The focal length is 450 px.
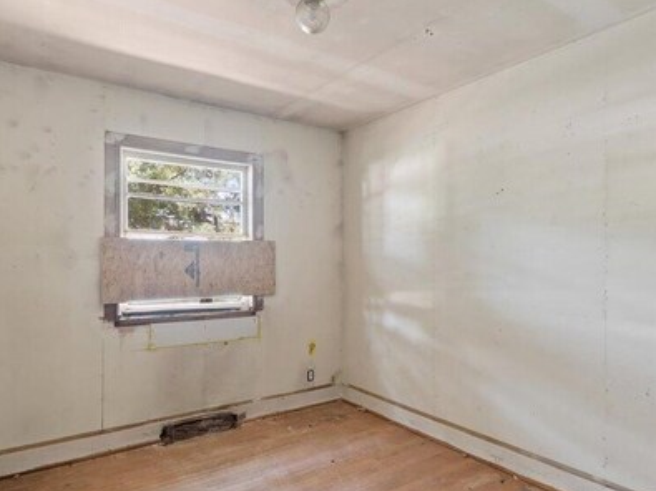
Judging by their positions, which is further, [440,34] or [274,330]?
[274,330]

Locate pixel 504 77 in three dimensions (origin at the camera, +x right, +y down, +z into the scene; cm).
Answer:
(115, -109, 286)

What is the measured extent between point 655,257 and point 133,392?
11.4ft

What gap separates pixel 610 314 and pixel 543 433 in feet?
2.77

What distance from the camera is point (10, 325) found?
315 cm

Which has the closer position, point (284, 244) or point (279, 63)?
point (279, 63)

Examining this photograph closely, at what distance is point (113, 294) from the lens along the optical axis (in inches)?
134

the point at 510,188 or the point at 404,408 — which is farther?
the point at 404,408

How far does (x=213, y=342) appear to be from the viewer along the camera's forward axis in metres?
3.78

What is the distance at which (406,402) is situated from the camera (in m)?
3.60

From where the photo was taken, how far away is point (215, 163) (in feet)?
12.7

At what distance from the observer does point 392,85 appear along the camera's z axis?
323 centimetres

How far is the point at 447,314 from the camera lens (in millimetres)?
3237

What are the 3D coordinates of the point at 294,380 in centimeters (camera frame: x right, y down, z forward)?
(-27, 123, 413)

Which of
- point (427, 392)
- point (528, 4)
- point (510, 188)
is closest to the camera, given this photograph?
point (528, 4)

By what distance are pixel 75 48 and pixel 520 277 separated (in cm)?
298

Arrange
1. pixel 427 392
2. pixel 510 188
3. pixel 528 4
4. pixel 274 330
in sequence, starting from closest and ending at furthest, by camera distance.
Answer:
pixel 528 4, pixel 510 188, pixel 427 392, pixel 274 330

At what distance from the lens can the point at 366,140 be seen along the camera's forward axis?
418 centimetres

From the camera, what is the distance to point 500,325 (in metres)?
2.81

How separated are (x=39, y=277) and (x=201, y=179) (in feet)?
4.23

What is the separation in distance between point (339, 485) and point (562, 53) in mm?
2870

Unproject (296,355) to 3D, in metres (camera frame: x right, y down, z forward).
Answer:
(-0.26, 1.01, 4.15)

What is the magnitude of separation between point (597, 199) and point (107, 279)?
320 centimetres
